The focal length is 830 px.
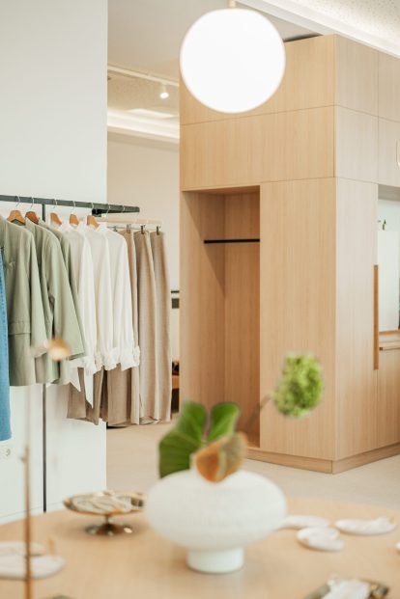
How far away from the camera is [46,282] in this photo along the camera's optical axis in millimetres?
4062

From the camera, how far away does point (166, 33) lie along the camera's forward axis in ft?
20.3

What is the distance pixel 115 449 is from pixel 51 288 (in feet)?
9.66

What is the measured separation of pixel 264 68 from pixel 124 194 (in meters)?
7.60

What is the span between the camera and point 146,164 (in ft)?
33.0

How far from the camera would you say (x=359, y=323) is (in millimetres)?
6012

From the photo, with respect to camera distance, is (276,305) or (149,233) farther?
(276,305)

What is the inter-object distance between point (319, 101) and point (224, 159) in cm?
84

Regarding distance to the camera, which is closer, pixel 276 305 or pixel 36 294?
pixel 36 294

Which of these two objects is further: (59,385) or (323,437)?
(323,437)

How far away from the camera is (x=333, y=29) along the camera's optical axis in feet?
20.8

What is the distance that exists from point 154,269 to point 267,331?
1602mm

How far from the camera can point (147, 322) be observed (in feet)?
15.4

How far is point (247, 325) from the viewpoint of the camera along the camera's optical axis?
678 centimetres

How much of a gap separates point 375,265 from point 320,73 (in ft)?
4.77

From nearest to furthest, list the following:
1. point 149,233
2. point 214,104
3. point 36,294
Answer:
point 214,104
point 36,294
point 149,233

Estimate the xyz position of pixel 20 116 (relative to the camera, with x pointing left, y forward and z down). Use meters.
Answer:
(0.96, 4.44, -0.98)

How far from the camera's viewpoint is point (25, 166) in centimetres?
446

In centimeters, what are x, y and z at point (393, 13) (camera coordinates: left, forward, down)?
(-145, 622, -214)

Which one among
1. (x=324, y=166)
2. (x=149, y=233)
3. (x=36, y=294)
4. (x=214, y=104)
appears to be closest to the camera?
(x=214, y=104)

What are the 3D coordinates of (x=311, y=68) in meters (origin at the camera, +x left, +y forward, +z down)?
(-0.79, 5.88, -1.64)

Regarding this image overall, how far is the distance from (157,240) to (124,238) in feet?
1.04

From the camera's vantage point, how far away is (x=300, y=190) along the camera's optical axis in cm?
592
